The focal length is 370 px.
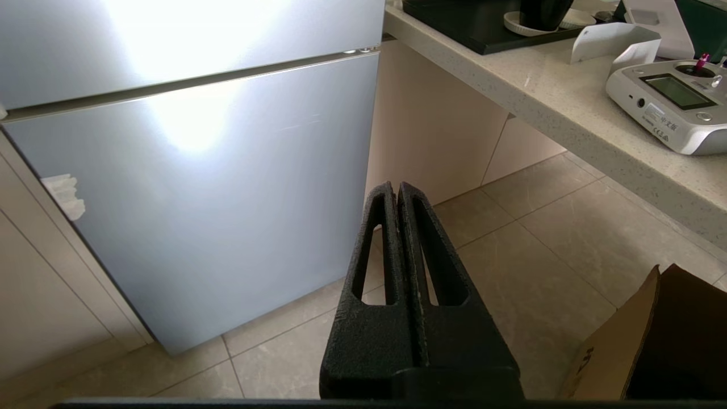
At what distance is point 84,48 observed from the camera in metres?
0.493

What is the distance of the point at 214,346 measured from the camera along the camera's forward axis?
1.116m

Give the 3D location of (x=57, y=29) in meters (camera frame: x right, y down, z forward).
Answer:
(-0.389, -0.224, 0.467)

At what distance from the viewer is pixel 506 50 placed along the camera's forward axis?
2.169 ft

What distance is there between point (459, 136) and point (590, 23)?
20.99 inches

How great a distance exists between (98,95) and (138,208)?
217 millimetres

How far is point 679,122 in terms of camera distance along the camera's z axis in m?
0.452

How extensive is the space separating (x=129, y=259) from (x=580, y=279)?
147.9cm

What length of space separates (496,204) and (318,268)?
2.986 ft

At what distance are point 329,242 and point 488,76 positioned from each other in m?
0.664

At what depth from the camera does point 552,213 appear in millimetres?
1641

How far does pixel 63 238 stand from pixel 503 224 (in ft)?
4.785

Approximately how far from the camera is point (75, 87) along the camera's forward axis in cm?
51.7

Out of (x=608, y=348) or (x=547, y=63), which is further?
(x=608, y=348)

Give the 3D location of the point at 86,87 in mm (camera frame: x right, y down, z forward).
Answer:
(-397, -170, 525)

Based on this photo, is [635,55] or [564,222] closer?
[635,55]

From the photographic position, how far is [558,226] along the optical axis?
5.209ft

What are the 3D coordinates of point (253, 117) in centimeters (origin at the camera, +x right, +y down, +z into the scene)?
(-20.8, -16.7, 69.7)

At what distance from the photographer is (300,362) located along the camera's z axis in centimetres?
110.5

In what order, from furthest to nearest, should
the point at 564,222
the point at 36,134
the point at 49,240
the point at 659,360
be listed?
the point at 564,222, the point at 659,360, the point at 49,240, the point at 36,134

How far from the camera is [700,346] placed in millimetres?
966

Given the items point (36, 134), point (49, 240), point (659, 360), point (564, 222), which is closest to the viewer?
point (36, 134)

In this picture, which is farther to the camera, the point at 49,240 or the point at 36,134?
the point at 49,240
